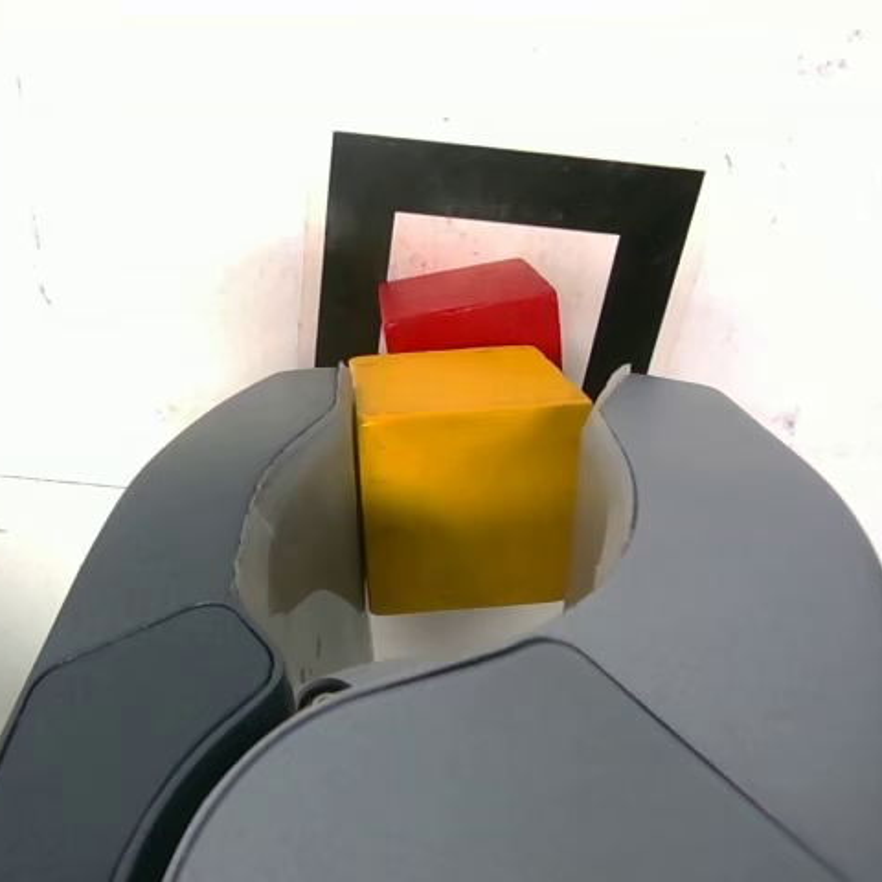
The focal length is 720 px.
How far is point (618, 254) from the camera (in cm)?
19.5
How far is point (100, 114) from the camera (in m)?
0.180
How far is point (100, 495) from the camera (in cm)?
22.9
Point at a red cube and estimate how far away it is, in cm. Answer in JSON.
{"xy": [471, 307], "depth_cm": 16.2}
